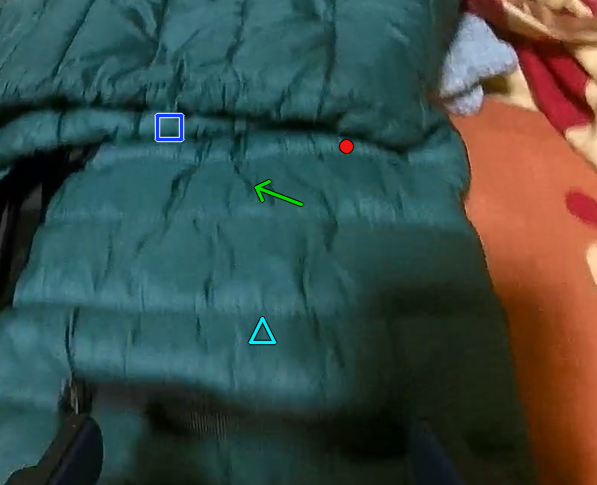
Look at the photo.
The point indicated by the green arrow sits 201 millimeters from the camera.
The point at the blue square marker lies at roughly 228 millimeters from the camera.
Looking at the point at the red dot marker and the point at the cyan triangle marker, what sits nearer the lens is the point at the cyan triangle marker.
